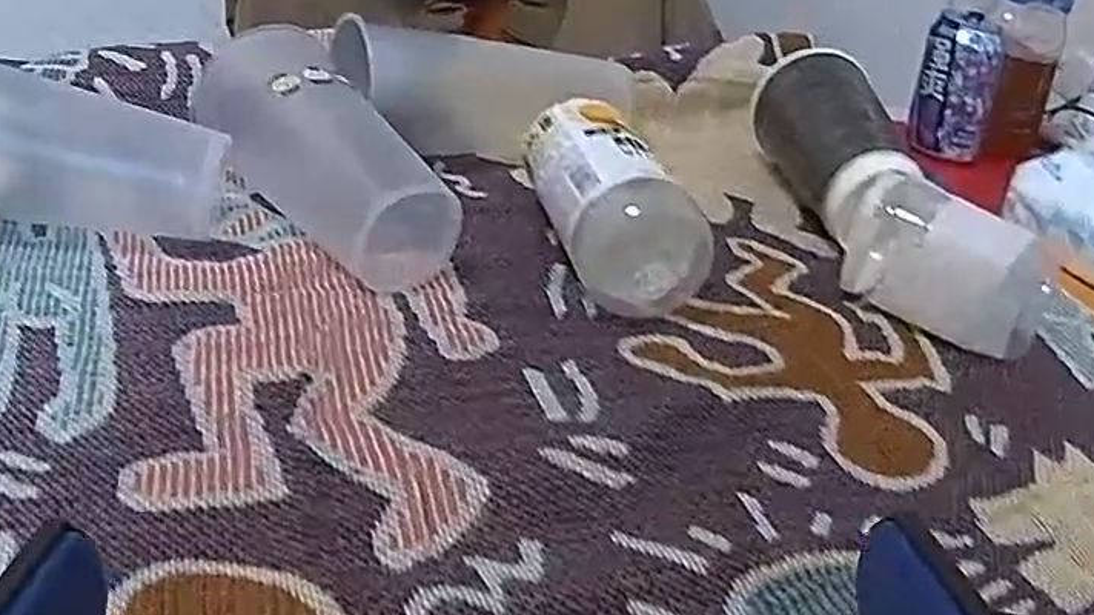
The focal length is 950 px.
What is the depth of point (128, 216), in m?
0.426
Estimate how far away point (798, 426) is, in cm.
36.3
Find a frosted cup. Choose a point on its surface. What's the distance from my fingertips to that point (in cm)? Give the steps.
Where the fingertips would meet: at (474, 507), depth ≈ 13.1 cm
Frosted cup: at (309, 137), depth ≈ 43.3 cm
Forward = object depth - fingertip depth = 43.3 - 13.1 = 30.2 cm
Right of the fingertips ≈ -7.7 cm
Down from the fingertips ≈ -9.2 cm
Distance = √(forward² + right² + down²) = √(30.2² + (-7.7)² + (-9.2)²) = 32.5 cm
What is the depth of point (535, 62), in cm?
57.0
